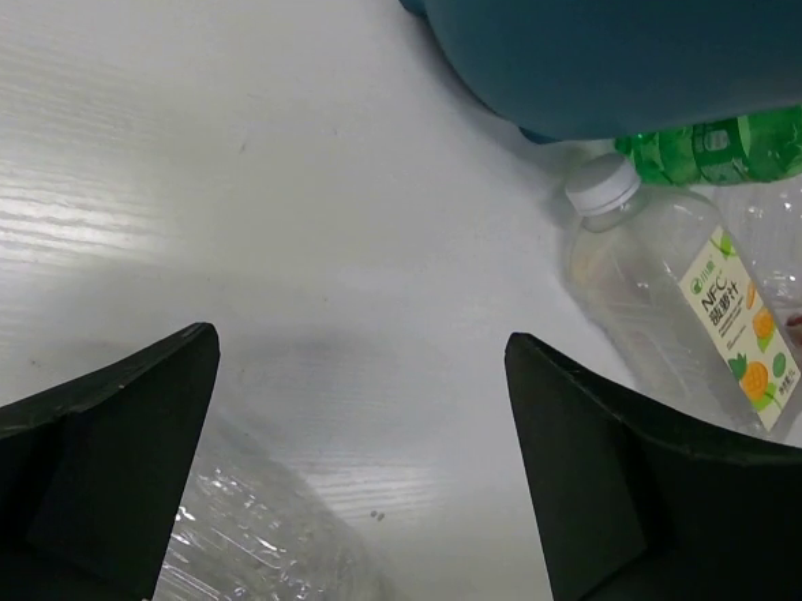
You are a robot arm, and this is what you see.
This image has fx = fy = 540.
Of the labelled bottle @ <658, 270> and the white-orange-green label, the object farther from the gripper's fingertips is the white-orange-green label.
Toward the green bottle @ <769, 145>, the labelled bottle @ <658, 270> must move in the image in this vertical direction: up.
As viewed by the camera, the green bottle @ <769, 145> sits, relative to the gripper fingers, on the right.
